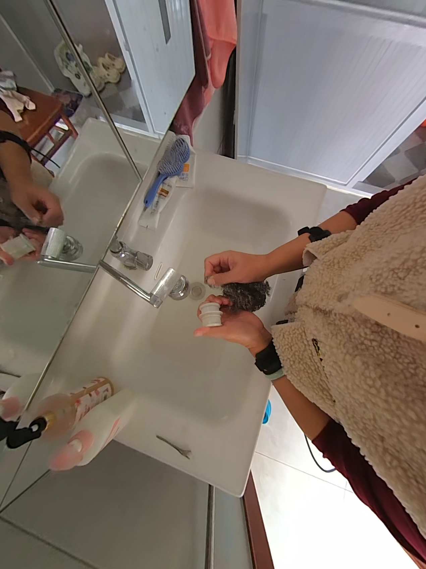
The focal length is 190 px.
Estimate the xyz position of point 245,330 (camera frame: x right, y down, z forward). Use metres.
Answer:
(0.058, 0.081, 0.342)

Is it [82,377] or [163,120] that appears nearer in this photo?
[82,377]

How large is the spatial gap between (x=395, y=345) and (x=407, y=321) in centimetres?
4.6

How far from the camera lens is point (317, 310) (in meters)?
0.268

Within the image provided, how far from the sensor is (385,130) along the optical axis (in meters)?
1.157

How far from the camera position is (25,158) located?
43.6cm

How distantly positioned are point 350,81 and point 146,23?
1187mm

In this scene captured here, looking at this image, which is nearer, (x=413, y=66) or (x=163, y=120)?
(x=413, y=66)

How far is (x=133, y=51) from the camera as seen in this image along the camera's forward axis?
1233 mm

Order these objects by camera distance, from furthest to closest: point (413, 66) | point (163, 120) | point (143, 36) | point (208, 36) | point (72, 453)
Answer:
point (163, 120) → point (143, 36) → point (413, 66) → point (208, 36) → point (72, 453)

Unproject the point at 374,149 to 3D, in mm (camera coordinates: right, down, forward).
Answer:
(1068, -891, 1270)

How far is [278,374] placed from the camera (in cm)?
33.2

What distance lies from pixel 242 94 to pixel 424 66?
845 mm

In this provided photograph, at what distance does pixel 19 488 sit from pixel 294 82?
6.595 feet

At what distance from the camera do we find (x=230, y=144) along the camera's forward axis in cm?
119.4

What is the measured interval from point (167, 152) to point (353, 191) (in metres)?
1.641

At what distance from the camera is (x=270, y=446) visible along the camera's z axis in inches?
46.71

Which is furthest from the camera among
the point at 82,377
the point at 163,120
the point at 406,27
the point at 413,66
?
the point at 163,120

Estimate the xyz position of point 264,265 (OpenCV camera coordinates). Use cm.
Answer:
(9.0, -3.3, 33.5)

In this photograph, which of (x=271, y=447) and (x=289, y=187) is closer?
(x=289, y=187)

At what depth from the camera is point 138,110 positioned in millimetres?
1732

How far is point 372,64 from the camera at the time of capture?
907mm

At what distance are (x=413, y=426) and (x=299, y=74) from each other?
1555mm
